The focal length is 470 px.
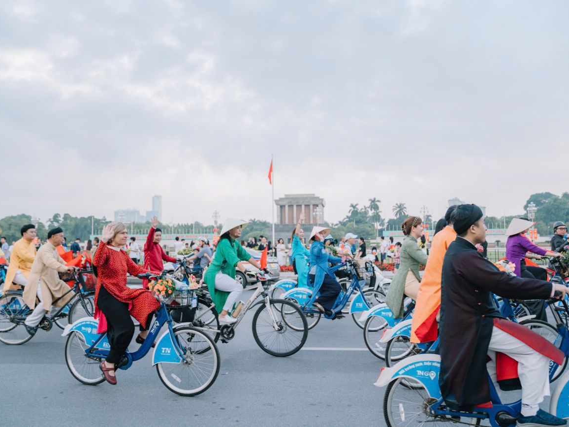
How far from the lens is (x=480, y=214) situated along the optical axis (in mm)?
2968

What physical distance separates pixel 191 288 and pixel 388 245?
19.6m

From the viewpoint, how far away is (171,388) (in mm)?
4525

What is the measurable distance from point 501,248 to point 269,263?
34.8m

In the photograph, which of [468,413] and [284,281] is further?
[284,281]

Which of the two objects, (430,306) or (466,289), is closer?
(466,289)

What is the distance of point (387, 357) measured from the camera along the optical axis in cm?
458

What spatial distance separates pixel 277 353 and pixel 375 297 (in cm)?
220

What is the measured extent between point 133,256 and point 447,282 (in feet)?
56.4

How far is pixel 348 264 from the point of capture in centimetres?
717

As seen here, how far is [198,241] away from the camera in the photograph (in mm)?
15623

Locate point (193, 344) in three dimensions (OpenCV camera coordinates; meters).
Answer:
(-0.89, 1.29, 4.56)

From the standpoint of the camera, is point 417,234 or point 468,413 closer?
point 468,413

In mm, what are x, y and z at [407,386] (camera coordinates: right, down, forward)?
(805, 1129, 3039)

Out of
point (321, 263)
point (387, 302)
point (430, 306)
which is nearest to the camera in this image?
point (430, 306)

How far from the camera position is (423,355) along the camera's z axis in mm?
3021

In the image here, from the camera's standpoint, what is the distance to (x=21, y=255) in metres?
7.40

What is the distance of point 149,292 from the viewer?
465 centimetres

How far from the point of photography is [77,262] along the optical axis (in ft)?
25.0

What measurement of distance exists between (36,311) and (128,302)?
2835mm

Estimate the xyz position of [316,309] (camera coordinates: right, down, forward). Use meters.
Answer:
(0.48, 1.44, 7.01)

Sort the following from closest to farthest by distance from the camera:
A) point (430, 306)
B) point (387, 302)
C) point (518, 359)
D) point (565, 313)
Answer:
1. point (518, 359)
2. point (430, 306)
3. point (565, 313)
4. point (387, 302)

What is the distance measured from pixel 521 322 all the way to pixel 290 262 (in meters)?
17.0
